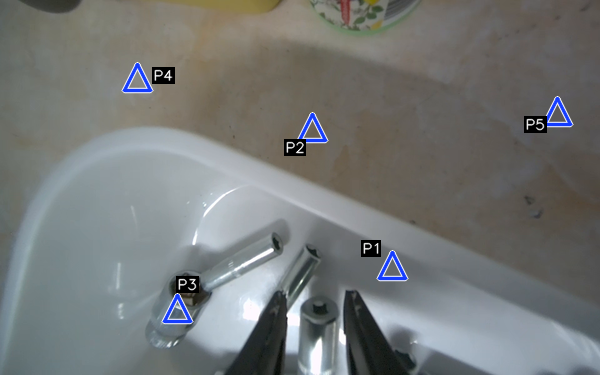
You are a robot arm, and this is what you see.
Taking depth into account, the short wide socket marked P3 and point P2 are 10.9 centimeters apart.
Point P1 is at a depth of 10.5 centimeters.
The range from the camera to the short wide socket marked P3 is 10.3 centimeters.
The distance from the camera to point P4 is 12.5 centimeters.
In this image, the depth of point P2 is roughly 11.0 centimeters.
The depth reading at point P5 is 9.4 centimeters.
